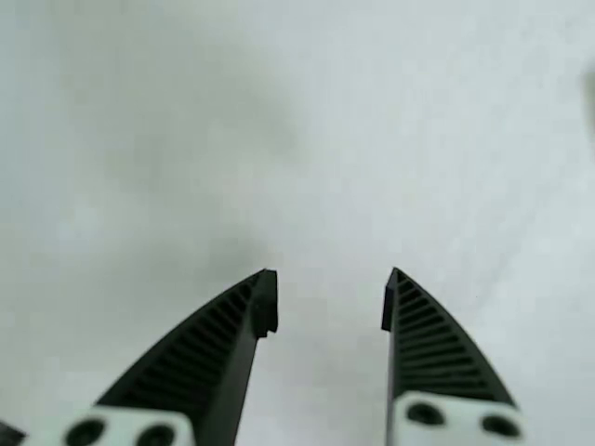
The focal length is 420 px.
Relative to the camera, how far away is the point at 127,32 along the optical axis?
17.2 centimetres

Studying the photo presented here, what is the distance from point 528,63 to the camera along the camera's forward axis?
0.157m

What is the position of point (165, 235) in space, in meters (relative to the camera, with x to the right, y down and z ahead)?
(-0.060, 0.006, 0.193)

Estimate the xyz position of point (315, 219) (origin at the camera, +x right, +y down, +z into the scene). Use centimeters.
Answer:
(0.8, -0.1, 18.2)

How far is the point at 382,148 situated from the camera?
0.561ft

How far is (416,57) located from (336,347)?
13.0cm

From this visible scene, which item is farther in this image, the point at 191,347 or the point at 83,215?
the point at 83,215

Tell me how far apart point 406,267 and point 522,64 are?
9.0cm

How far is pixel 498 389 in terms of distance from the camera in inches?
3.26

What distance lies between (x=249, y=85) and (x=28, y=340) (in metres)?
0.172

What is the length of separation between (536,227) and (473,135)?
0.046 m

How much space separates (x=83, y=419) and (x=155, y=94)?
138mm

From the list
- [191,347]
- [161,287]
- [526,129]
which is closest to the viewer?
[191,347]

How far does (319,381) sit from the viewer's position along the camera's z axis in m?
0.202

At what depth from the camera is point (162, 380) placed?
3.39 inches

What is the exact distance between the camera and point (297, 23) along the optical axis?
16.3 centimetres

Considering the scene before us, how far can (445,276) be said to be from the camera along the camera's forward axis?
7.13 inches

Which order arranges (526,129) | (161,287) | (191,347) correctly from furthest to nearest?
(161,287), (526,129), (191,347)

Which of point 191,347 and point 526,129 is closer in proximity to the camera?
point 191,347

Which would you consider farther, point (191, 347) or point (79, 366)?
point (79, 366)

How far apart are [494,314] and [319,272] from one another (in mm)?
77

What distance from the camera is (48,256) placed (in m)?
0.203

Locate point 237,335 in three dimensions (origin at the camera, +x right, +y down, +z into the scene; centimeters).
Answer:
(-1.4, 2.7, 10.1)
